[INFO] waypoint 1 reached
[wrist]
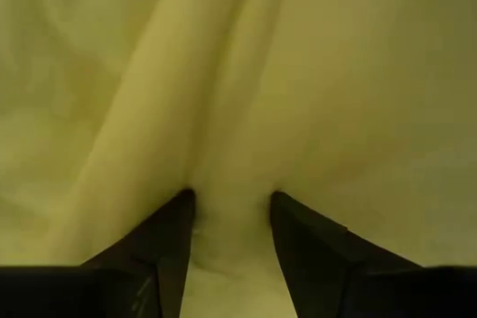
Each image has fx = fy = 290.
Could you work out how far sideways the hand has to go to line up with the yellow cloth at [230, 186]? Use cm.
0.2 to the left

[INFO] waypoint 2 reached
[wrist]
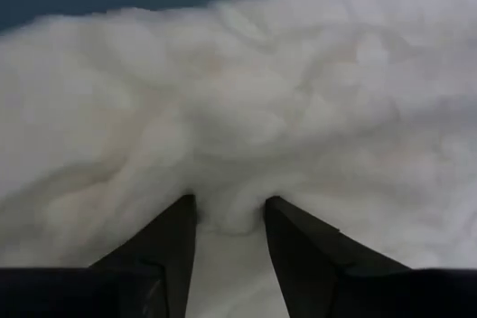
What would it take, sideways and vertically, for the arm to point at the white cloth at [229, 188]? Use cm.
0.3 to the left and 0.6 up

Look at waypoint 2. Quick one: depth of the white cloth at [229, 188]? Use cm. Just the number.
11.3

